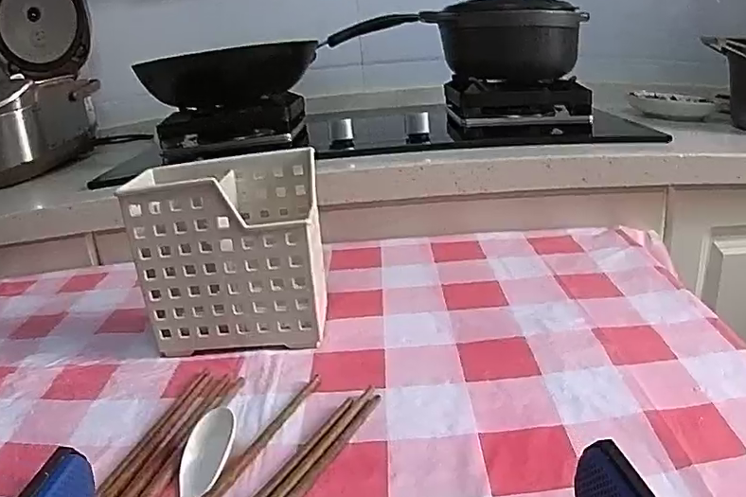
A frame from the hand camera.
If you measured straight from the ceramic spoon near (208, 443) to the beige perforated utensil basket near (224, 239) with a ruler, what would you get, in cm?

16 cm.

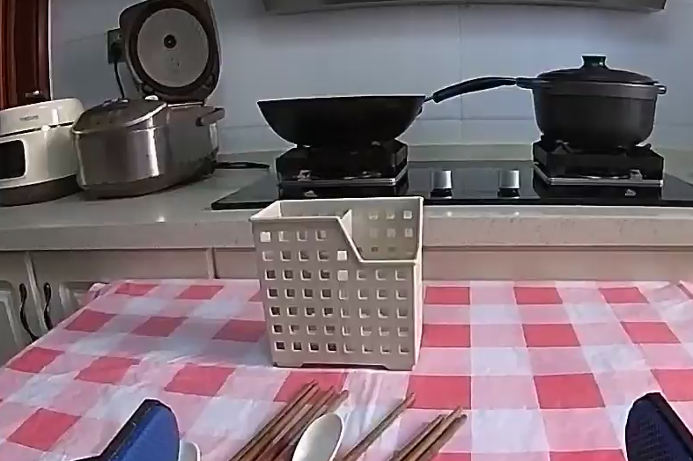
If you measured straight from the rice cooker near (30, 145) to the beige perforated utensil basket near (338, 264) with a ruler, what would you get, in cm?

93 cm.

